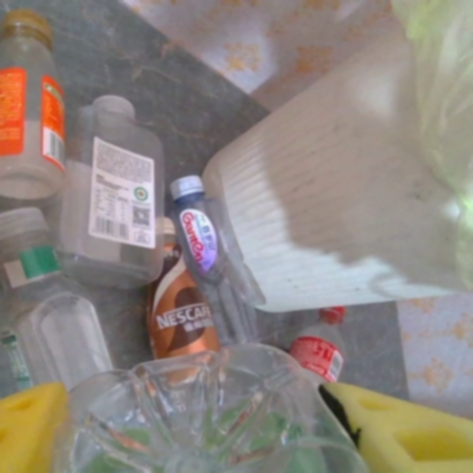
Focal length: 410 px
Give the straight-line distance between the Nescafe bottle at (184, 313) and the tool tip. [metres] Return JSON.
{"estimate_m": 0.245}
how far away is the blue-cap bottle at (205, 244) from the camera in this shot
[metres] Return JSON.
{"estimate_m": 0.382}
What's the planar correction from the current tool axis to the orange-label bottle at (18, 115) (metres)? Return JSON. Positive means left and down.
{"left_m": 0.124, "down_m": -0.034}
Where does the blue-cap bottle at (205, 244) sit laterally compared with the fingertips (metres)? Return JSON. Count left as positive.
{"left_m": -0.005}
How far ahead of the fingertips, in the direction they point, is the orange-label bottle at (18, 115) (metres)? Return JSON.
{"estimate_m": 0.218}
